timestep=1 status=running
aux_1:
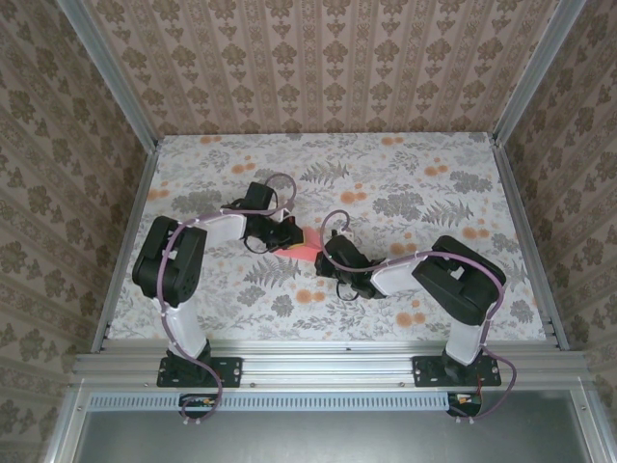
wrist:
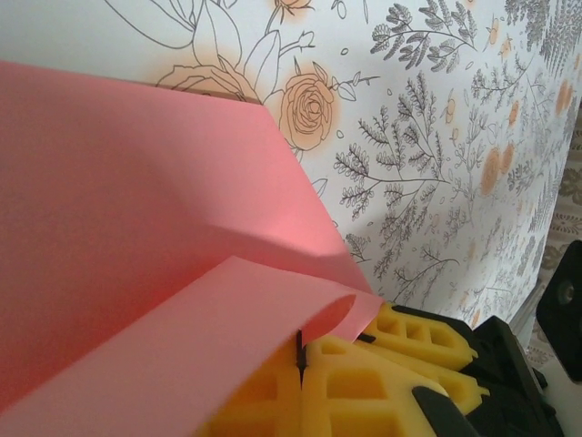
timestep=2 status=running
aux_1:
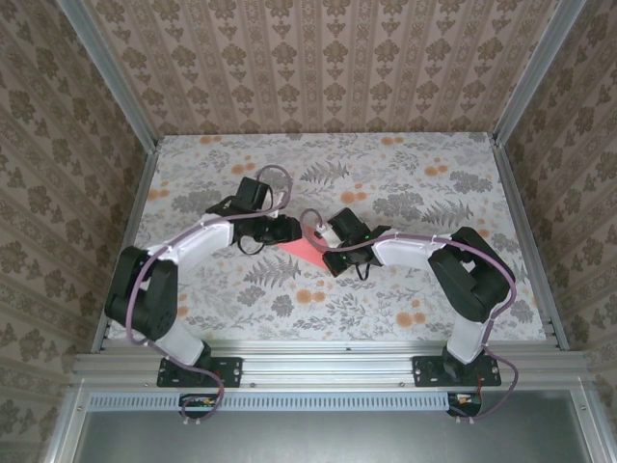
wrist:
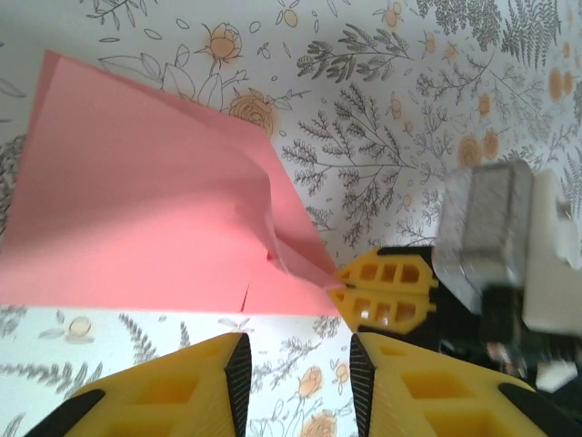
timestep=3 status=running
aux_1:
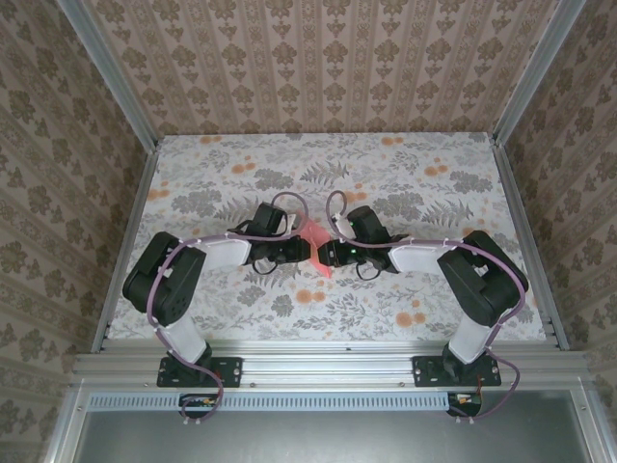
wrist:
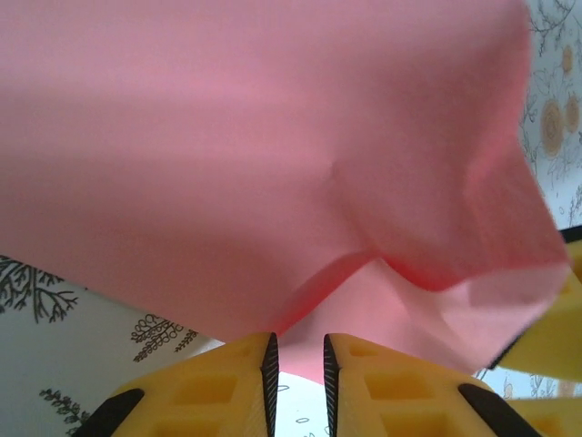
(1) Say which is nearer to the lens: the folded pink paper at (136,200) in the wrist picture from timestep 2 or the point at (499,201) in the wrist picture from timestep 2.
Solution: the point at (499,201) in the wrist picture from timestep 2
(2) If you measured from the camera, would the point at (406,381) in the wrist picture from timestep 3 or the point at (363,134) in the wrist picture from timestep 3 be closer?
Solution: the point at (406,381) in the wrist picture from timestep 3
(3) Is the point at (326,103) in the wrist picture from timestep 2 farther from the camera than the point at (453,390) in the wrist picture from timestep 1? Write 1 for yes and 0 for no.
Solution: 1
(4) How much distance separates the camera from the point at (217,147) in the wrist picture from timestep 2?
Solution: about 17.5 cm
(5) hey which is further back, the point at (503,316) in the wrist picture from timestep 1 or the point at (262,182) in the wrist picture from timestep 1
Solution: the point at (503,316) in the wrist picture from timestep 1
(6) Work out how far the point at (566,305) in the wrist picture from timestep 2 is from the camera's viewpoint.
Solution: about 9.3 cm
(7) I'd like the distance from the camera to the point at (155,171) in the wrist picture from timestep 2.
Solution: about 15.9 cm
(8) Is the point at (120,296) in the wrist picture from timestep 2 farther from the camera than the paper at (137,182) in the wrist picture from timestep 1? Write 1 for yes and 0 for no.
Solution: 1
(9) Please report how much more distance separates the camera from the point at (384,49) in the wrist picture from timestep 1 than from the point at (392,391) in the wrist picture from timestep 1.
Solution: about 8.4 cm
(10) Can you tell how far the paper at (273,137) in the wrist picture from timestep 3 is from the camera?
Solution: about 10.8 cm
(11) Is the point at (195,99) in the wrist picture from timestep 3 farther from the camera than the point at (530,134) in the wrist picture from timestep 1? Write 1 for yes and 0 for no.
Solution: 0
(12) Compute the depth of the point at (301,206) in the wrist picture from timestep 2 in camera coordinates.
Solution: about 21.0 cm
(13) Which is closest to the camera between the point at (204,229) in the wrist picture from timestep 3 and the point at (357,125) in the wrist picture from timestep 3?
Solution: the point at (204,229) in the wrist picture from timestep 3
